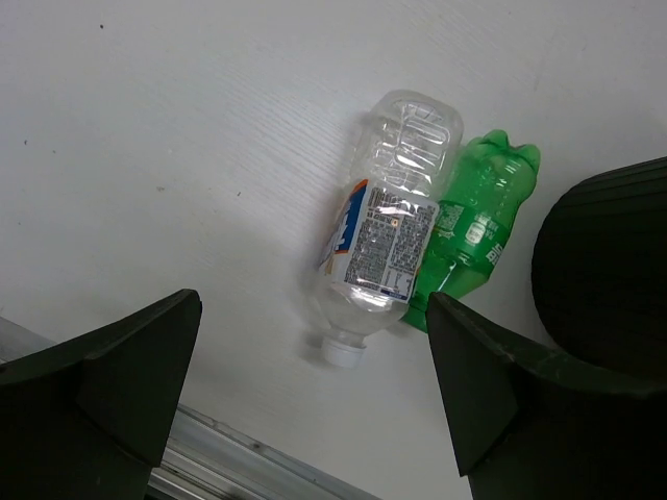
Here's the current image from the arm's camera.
For the fingertips to be even with the white barcode label, the arm must advance 9 centimeters.
The distance from the fingertips to the green bottle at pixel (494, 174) is 21 centimeters.
To center on the white barcode label, the arm must translate right.
